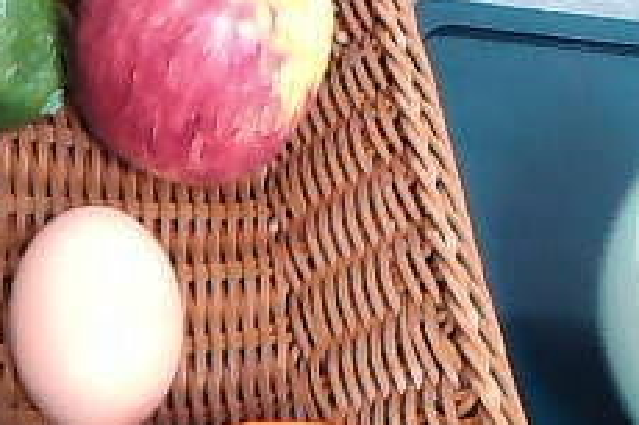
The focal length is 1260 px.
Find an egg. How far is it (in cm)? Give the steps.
Position in the image: (95, 309)
Edges: (9, 323), (181, 323)
Apparent size = 181 - 9 = 172 px
Real size ≈ 4.3 cm
Depth = focal length · real size / apparent size = 1260 · 4.3 / 172 = 31.5 cm
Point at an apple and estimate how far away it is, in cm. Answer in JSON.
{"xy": [206, 9], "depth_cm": 32.5}
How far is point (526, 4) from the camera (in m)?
0.493
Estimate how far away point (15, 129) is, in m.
0.352
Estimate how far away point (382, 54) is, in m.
0.369
